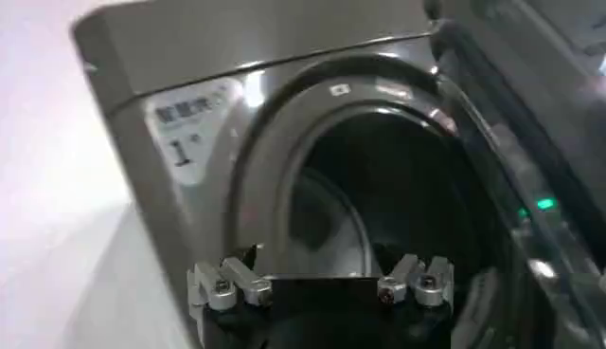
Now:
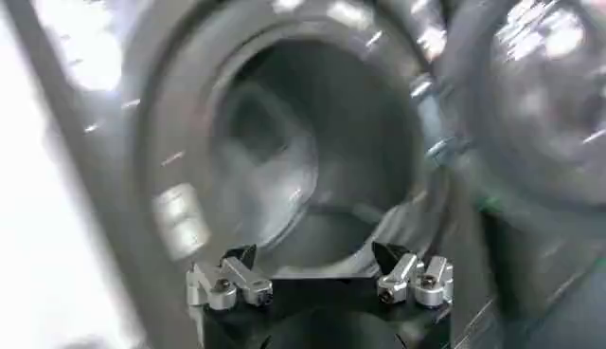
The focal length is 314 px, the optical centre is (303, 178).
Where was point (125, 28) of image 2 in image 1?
[221, 123]
